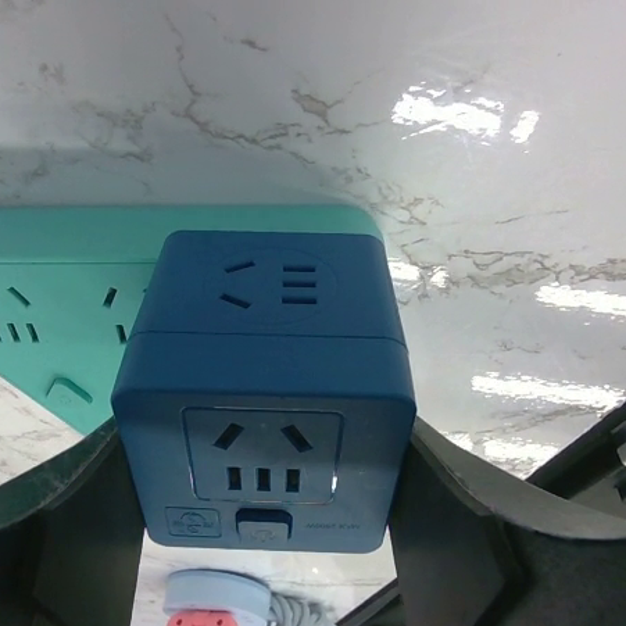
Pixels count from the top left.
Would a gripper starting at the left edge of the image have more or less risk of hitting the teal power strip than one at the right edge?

More

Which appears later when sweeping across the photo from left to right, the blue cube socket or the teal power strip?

The blue cube socket

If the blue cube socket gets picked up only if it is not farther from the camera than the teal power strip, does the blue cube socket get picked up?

Yes

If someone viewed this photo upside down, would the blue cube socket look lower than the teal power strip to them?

No

